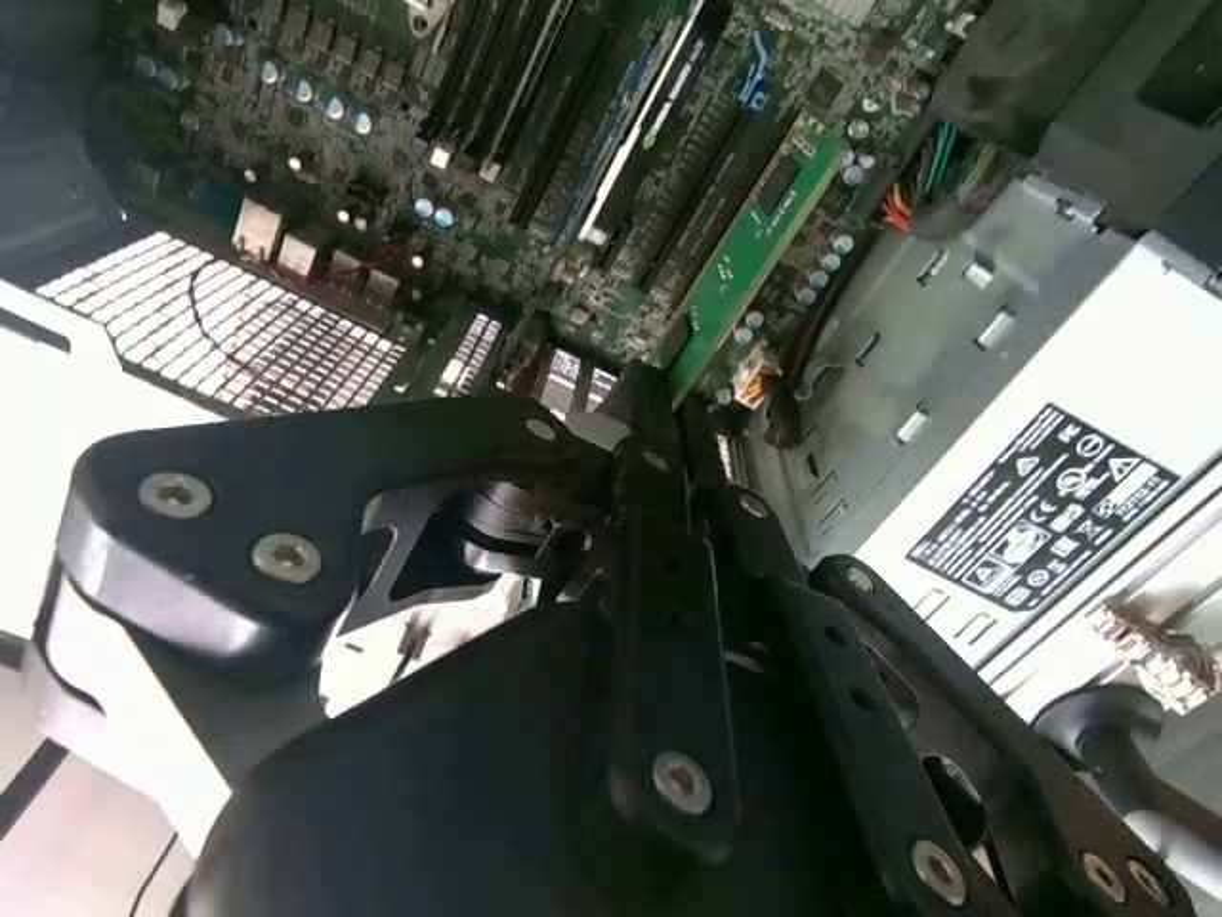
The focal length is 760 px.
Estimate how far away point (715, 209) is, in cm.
33.0
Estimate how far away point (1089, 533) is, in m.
0.231
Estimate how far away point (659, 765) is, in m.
0.066
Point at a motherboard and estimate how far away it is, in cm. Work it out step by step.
Position in the image: (684, 224)
Endpoints: (142, 203), (881, 203)
Apparent size = 881 - 142 = 739 px
True size: about 31.0 cm
Distance from the camera = focal length * true size / apparent size = 760 * 31.0 / 739 = 31.9 cm
